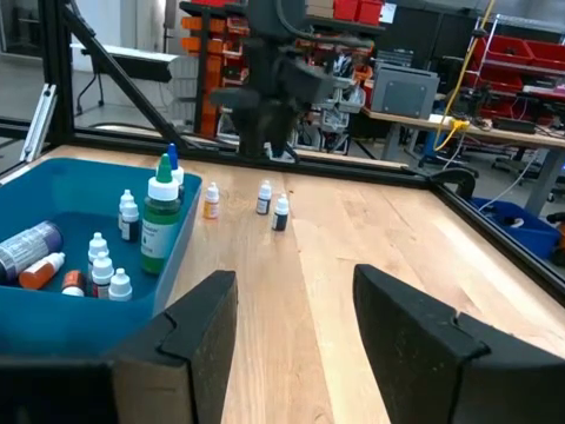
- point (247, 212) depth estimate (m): 0.543
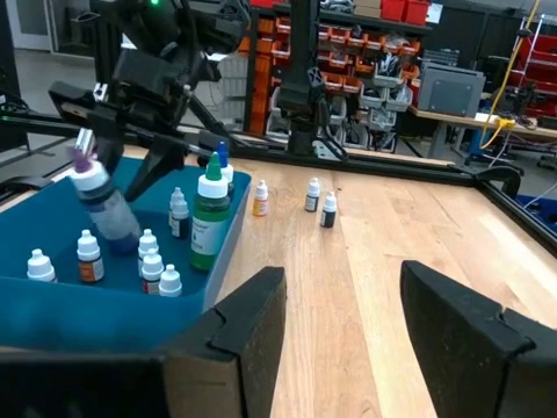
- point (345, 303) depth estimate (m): 0.359
